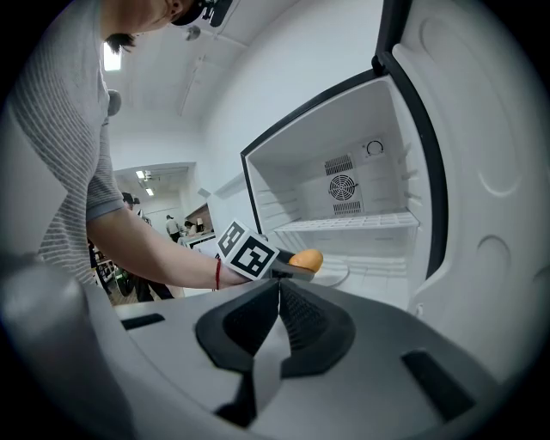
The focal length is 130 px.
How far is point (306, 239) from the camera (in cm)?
52.0
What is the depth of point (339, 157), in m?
0.368
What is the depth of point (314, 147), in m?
0.350
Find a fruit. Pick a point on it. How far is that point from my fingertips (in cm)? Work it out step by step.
Where the fingertips would meet: at (269, 278), depth ≈ 10.7 cm
Fruit: at (306, 260), depth ≈ 27.8 cm
Ahead = object depth - fingertip depth = 27.8 - 10.7 = 17.1 cm
Right of the fingertips ≈ 7.1 cm
Down from the fingertips ≈ 4.3 cm
Straight-line distance = sqrt(ahead^2 + right^2 + down^2) = sqrt(17.1^2 + 7.1^2 + 4.3^2) = 19.0 cm
